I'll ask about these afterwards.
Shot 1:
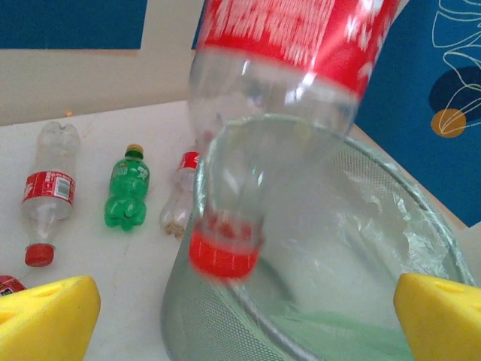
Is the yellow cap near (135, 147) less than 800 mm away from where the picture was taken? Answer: yes
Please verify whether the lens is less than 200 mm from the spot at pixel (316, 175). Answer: no
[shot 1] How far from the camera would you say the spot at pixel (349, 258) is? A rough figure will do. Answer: 360 mm
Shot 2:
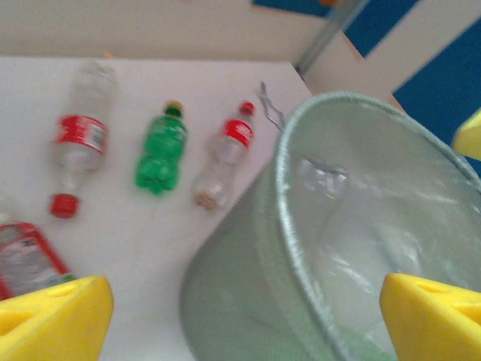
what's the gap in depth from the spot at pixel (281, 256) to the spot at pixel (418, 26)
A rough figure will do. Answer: 468 mm
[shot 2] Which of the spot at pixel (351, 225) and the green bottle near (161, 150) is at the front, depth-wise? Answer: the spot at pixel (351, 225)
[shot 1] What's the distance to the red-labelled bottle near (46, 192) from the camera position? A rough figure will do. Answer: 396 mm
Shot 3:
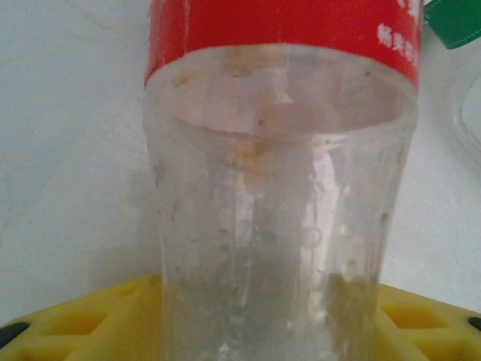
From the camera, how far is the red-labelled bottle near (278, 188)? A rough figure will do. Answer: 69 mm
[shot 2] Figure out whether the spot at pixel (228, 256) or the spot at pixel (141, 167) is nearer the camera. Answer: the spot at pixel (228, 256)
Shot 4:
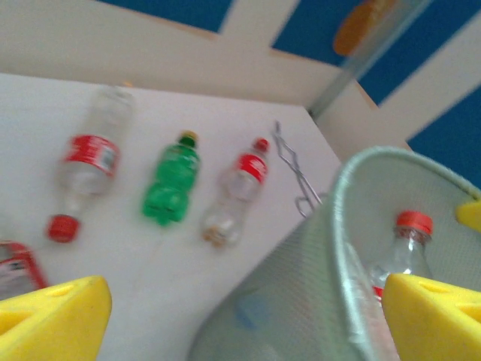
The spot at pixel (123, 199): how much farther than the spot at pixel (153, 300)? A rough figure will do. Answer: 57 mm
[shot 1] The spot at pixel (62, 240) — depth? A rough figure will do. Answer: 423 mm
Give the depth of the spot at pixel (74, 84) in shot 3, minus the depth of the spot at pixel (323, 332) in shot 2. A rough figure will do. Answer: -40 mm
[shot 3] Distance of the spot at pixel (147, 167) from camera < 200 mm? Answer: yes
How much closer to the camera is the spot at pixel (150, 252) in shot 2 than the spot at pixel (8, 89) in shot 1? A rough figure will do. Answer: 101 mm
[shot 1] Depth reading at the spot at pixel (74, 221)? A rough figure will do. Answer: 447 mm
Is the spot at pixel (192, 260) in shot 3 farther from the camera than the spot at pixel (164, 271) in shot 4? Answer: no
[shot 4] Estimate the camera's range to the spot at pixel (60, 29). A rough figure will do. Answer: 429 mm
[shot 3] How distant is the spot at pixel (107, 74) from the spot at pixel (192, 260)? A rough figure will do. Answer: 68 mm
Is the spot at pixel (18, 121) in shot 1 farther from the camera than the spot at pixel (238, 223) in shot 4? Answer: yes
